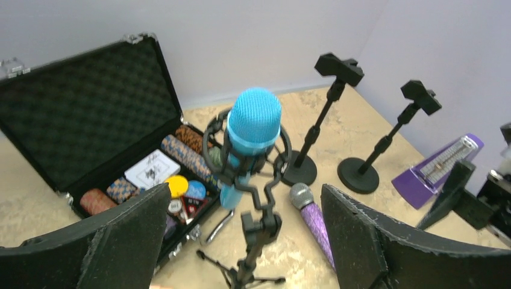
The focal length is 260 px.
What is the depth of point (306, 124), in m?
0.78
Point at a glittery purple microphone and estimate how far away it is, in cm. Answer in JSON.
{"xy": [300, 194], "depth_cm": 55.2}
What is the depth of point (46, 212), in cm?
47.1
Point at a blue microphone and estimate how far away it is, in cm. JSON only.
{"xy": [252, 129], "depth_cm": 21.3}
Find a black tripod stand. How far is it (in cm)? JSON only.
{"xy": [357, 174], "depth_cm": 66.2}
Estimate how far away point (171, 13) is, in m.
0.56
